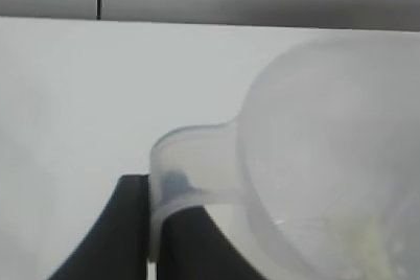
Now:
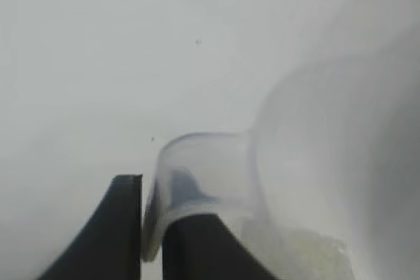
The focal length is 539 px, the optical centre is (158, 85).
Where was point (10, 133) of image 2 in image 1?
[43, 251]
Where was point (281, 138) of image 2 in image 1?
out of view
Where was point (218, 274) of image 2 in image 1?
on the gripper
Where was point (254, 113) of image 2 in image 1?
hidden
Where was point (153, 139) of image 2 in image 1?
out of view
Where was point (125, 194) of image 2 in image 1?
on the gripper
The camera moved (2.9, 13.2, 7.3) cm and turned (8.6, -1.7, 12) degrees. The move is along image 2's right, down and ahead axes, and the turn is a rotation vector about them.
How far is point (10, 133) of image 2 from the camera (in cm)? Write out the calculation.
Same point in image 1: (43, 251)
Lens distortion: small
Without the rotation = (43, 251) rotated by (-8.6, 1.7, -12) degrees = (101, 363)
Disparity in y = 363 - 133 = 230 px
Pixels from centre = 363 - 85 = 278 px
Depth = (focal length · move down - pixels from centre · move ahead) / disparity = (539 · 13.2 - 278 · 7.3) / 230 = (7114.8 - 2029.4) / 230 = 5085.4 / 230 = 22.1 cm
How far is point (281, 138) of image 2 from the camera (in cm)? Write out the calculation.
Same point in image 1: out of view, so can't triangulate
Depth by eye ≈ 21.5 cm
